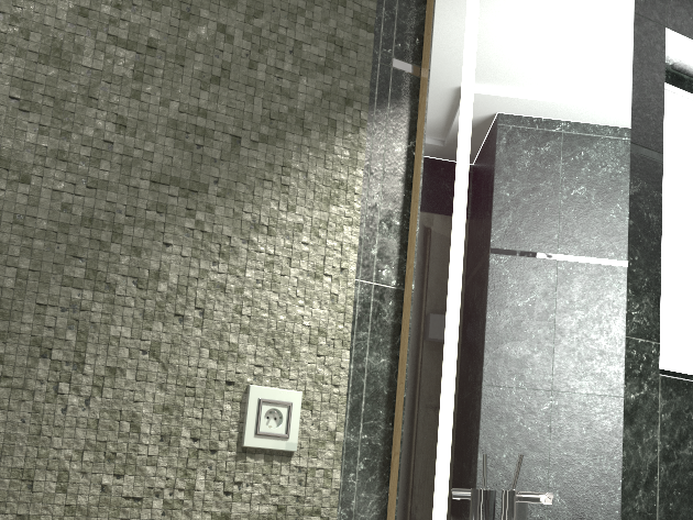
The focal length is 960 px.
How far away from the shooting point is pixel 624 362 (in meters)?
2.51

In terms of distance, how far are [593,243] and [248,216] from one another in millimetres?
967

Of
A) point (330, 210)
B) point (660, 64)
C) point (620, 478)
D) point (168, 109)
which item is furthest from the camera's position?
point (660, 64)

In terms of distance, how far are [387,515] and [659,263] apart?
1.14 m

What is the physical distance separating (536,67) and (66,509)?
1583 mm

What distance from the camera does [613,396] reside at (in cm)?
247

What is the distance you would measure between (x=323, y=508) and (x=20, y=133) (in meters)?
0.98

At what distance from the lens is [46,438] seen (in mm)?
1833

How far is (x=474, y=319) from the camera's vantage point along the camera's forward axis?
2.30 metres

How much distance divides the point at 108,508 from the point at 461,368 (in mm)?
851

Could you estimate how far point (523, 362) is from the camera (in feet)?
7.69

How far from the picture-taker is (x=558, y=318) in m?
2.42

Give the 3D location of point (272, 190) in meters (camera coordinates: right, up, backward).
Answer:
(-0.16, 0.15, -2.14)

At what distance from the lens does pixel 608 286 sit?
2528 mm

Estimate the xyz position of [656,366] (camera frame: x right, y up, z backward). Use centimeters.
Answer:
(87, -30, -263)

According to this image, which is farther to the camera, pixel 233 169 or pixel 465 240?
pixel 465 240

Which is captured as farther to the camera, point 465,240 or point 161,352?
point 465,240

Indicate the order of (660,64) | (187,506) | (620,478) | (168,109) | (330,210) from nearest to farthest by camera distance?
(187,506) < (168,109) < (330,210) < (620,478) < (660,64)

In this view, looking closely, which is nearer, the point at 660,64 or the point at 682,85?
the point at 660,64

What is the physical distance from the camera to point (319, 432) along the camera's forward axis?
2097 mm

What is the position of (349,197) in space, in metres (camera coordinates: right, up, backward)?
(0.01, 0.14, -2.24)

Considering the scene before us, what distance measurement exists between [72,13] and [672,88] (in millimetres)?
2001

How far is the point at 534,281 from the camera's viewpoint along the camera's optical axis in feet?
7.89
